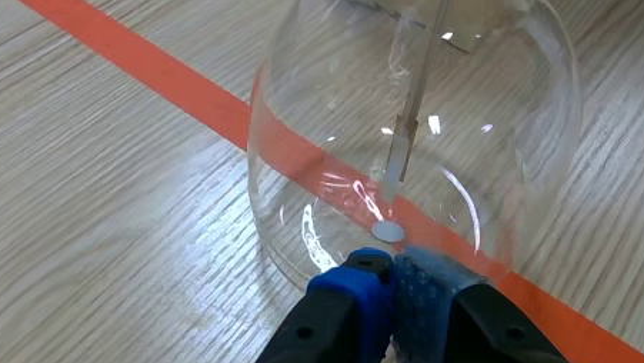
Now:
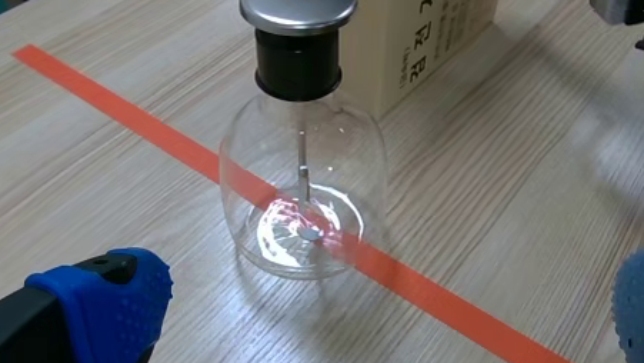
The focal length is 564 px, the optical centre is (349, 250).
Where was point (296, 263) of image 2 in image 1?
hidden
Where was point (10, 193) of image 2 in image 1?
out of view
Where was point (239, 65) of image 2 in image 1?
out of view
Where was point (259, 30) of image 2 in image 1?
out of view
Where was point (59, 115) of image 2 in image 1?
out of view
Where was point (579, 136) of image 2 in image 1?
out of view
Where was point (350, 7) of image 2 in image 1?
out of view
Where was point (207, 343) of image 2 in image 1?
out of view
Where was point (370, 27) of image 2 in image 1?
out of view
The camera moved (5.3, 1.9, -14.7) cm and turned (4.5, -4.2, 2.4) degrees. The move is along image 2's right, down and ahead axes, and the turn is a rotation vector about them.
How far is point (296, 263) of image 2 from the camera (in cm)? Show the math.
Same point in image 1: hidden, so can't triangulate
Depth: about 31.0 cm
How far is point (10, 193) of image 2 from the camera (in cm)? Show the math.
Same point in image 1: out of view, so can't triangulate
Depth: about 36.7 cm
